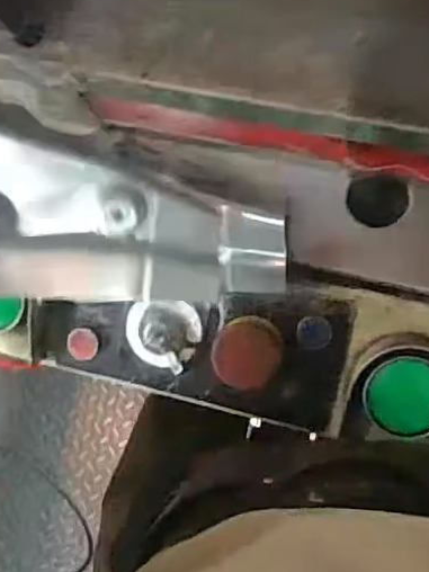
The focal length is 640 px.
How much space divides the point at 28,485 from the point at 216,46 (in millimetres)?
1151

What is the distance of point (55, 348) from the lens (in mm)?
607

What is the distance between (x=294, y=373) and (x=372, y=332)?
0.08 metres

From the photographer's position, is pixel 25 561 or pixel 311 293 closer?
pixel 311 293

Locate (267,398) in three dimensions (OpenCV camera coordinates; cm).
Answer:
(4.7, 10.0, 57.0)

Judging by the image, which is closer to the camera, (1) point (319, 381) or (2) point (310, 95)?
(2) point (310, 95)

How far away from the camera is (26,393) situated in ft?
4.55

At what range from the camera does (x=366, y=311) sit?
1.758 feet

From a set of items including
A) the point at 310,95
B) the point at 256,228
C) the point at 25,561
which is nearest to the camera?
the point at 310,95

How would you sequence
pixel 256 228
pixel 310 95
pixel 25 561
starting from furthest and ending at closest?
pixel 25 561
pixel 256 228
pixel 310 95

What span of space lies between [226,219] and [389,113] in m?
0.16

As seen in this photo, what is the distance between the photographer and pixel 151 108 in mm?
484

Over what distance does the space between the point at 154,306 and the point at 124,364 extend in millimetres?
62

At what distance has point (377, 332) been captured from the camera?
536mm

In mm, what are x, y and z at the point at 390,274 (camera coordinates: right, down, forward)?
(145, -10, 531)

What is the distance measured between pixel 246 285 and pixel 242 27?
0.20m

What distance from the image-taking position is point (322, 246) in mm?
537

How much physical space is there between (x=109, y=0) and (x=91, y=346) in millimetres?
289

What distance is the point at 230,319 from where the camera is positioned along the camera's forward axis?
56.2cm

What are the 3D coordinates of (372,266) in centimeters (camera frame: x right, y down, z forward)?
(13.1, -1.6, 53.3)

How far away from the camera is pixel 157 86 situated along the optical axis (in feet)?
1.42

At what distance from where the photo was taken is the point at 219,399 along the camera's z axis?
0.58 meters

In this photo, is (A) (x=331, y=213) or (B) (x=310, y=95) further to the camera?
(A) (x=331, y=213)
